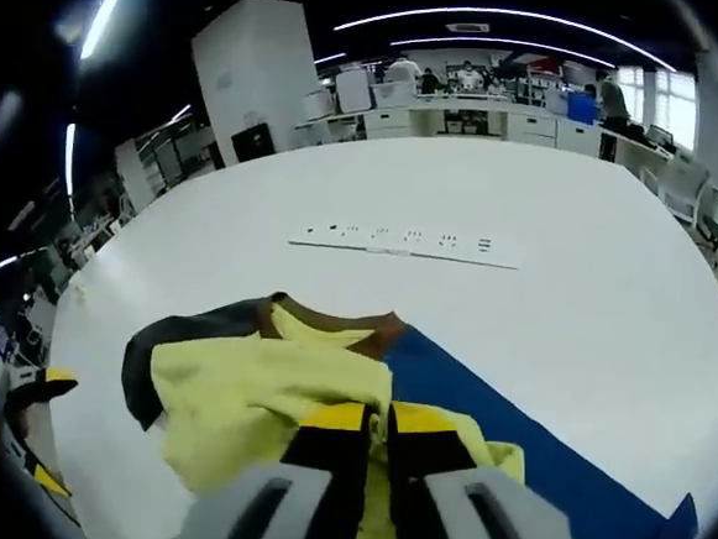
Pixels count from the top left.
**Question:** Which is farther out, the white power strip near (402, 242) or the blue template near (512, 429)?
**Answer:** the white power strip

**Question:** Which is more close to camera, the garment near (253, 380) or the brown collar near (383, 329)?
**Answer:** the garment

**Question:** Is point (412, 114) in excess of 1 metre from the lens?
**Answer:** yep

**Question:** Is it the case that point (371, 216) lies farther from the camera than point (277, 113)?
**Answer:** nope

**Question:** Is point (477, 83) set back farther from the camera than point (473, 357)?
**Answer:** yep

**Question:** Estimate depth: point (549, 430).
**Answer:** 0.112 metres

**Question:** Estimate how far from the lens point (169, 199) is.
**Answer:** 1.060 metres

